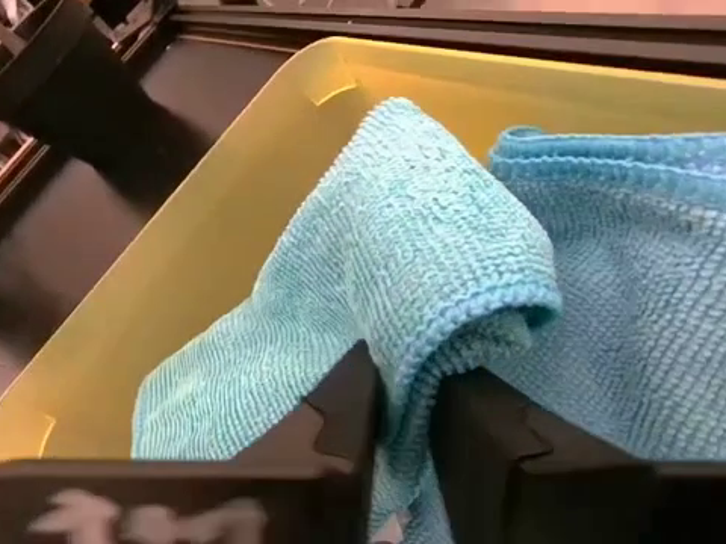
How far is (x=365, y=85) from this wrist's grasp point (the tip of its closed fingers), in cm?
12.5

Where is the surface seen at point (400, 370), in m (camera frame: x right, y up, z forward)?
(0.006, -0.016, 0.081)

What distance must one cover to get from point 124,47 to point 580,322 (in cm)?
51.8

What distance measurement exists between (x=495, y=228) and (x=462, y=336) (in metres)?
0.02

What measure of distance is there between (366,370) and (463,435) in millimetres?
19

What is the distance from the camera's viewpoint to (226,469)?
0.111 feet

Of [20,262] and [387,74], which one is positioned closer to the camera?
[387,74]

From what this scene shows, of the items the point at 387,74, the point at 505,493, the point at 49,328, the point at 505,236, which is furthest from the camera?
the point at 49,328

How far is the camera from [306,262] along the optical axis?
12.3 cm

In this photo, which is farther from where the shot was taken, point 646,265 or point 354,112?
point 354,112

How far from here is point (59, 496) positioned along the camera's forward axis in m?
0.03

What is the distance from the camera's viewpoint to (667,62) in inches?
6.87

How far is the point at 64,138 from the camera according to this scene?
1.231 ft

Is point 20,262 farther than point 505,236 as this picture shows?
Yes

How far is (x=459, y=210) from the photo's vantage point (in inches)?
3.65

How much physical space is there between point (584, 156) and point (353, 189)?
51mm

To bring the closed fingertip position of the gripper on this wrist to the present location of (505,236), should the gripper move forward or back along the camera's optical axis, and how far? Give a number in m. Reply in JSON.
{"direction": "back", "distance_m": 0.022}

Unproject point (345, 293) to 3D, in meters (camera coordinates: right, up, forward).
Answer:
(-0.004, -0.005, 0.111)

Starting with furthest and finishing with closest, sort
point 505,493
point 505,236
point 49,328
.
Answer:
point 49,328 > point 505,236 > point 505,493

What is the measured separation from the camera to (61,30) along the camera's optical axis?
33.2 centimetres

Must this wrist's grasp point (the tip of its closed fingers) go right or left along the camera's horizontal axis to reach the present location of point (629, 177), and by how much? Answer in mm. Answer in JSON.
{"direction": "right", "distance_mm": 48}

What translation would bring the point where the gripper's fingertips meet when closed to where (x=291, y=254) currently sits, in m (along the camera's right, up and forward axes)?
(-0.026, 0.023, 0.016)

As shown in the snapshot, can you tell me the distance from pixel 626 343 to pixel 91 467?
9.9 cm

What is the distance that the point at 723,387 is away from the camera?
0.09 metres

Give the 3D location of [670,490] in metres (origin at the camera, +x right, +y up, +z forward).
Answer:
(0.022, -0.016, 0.035)

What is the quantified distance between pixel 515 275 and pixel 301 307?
60mm

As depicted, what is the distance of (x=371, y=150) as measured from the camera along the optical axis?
0.11 m
